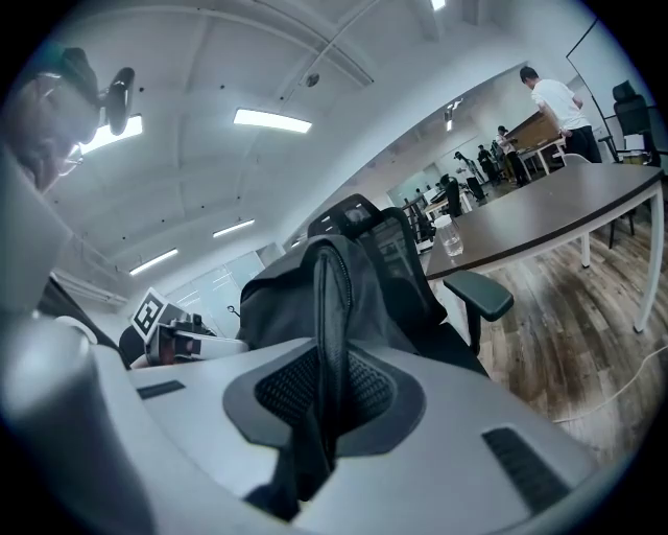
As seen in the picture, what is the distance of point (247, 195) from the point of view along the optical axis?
4.113 metres

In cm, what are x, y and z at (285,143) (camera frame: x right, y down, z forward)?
(-113.5, -278.2, 308.3)

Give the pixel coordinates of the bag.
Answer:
(313, 294)

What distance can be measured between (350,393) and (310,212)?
14.465ft

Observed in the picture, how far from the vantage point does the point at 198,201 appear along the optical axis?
9.927ft

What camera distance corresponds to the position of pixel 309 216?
4322 millimetres

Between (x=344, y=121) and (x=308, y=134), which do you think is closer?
(x=344, y=121)

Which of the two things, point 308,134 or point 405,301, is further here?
point 308,134

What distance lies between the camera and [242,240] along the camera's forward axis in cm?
472.7

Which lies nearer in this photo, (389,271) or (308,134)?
(389,271)

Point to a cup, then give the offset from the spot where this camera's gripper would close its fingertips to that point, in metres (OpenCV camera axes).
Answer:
(450, 242), offset (0.486, -0.135, 0.456)

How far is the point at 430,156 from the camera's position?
339.2 centimetres

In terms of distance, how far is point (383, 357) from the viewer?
0.076m

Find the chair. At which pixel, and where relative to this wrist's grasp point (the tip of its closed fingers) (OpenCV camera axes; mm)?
[401, 272], offset (298, -13, 545)

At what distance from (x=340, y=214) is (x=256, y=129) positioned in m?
3.229

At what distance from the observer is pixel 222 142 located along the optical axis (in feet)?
7.019

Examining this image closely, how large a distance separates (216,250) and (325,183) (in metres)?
3.709

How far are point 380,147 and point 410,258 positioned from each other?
3069mm

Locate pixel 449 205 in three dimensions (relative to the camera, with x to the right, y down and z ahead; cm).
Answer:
(153.7, -76.8, 176.3)

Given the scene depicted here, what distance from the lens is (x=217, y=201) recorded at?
352.3 cm
